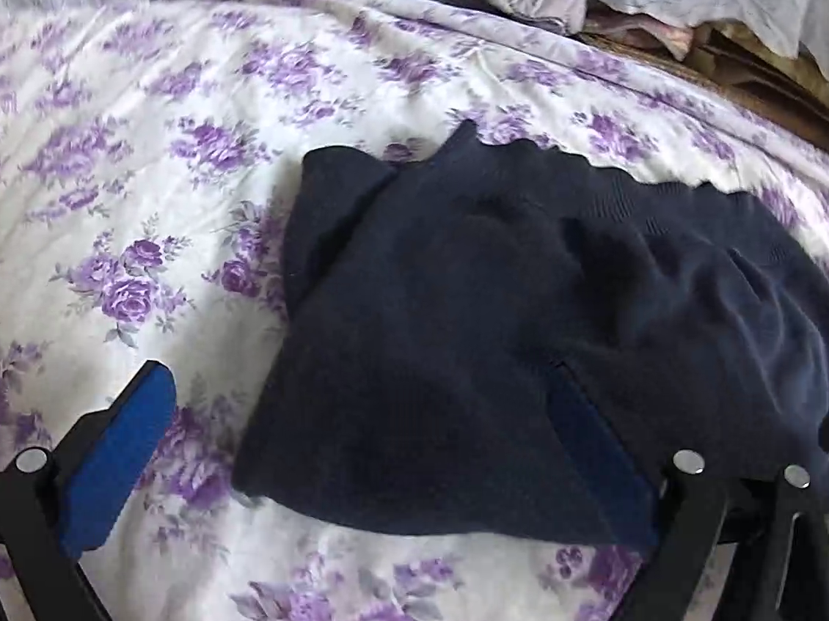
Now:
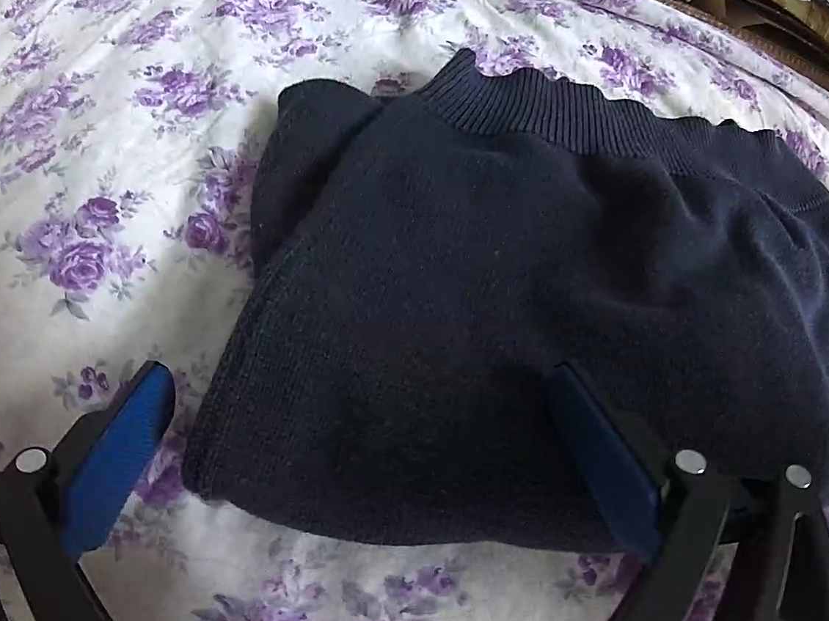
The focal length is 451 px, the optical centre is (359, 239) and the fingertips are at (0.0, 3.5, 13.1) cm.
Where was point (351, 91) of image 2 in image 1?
[368, 158]
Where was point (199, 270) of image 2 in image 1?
[234, 310]
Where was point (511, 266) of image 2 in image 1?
[506, 316]
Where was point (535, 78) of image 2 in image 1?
[530, 149]
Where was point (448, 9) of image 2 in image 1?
[454, 78]
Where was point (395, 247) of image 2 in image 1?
[407, 295]
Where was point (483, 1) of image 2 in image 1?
[485, 69]
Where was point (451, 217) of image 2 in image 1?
[455, 271]
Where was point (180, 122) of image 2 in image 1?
[213, 175]
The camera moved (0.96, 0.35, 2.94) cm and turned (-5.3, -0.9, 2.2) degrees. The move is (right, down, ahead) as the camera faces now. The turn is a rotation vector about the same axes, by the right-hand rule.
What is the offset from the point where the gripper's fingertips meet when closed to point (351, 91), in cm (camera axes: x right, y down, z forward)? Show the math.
Match in image 1: (368, 158)
Lens distortion: too large to triangulate
Depth ≈ 19.5 cm
Right of the camera ≈ -0.4 cm
Down from the camera ≈ -6.7 cm
From the fingertips = (right, down, depth) - fingertips = (-0.4, -6.7, 19.5) - (0.0, 3.5, 13.1) = (-0.4, -10.2, 6.4) cm
Between the fingers? no
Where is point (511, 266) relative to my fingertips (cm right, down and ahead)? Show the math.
Match in image 1: (506, 316)
Lens distortion: small
With the camera's turn undone = (506, 316) rotated by (5.3, 0.9, -2.2) degrees = (514, 268)
Disparity in x = 514 - 511 = 3 px, too small to triangulate
Depth ≈ 14.2 cm
Right of the camera ≈ 5.0 cm
Down from the camera ≈ 0.9 cm
From the fingertips = (right, down, depth) - fingertips = (5.0, 0.9, 14.2) - (0.0, 3.5, 13.1) = (5.0, -2.6, 1.1) cm
Between the fingers? no
